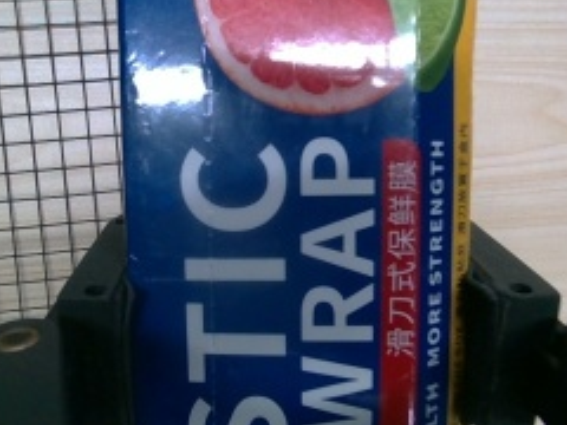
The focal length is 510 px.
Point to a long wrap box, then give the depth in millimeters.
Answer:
[279, 284], 68 millimeters

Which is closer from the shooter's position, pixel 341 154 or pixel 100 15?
pixel 341 154

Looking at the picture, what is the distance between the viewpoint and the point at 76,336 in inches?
2.61

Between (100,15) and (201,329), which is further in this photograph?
(100,15)

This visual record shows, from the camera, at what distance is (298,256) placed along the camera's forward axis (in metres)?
0.067

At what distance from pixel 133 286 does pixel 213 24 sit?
3.6 cm

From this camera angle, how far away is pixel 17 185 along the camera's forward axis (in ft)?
0.746

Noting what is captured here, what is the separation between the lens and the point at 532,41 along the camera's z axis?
0.886 ft

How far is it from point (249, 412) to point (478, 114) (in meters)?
0.236

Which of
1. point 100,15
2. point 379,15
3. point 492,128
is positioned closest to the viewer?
point 379,15

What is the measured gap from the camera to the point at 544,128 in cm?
27.6

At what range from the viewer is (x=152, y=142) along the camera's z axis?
6.6cm

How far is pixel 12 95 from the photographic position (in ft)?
0.731

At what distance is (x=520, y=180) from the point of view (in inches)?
10.89

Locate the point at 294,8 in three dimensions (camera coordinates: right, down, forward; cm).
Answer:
(0.1, -2.5, 6.4)

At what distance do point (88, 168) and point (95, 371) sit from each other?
0.605ft

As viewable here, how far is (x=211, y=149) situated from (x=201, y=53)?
0.012m

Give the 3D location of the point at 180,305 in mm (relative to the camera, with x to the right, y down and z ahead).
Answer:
(-14, 13, 68)
